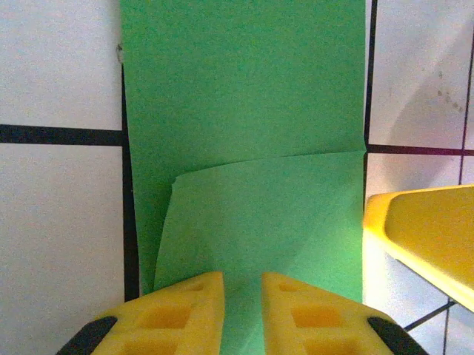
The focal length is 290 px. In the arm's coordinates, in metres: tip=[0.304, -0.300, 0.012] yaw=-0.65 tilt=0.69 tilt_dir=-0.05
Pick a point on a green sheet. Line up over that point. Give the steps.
Green sheet: at (280, 214)
Where the gripper would land: (233, 281)
Error right in the picture ~ 0.020 m
Error up in the picture ~ 0.020 m
Picture right, in the arm's axes = (cos(yaw), sin(yaw)) = (cos(-0.65), sin(-0.65)) = (0.796, -0.605)
Picture up, in the arm's axes = (-sin(yaw), cos(yaw)) = (0.605, 0.796)
Move = error right * picture right + error up * picture up = 0.020 * (0.796, -0.605) + 0.020 * (0.605, 0.796) = (0.028, 0.004) m
New position = tip + move = (0.304, -0.300) + (0.028, 0.004) = (0.332, -0.296) m
Length of the move = sqrt(0.028**2 + 0.004**2) = 0.028 m
Lined up to begin with (within 0.02 m)? 0.028 >= 0.02, so no
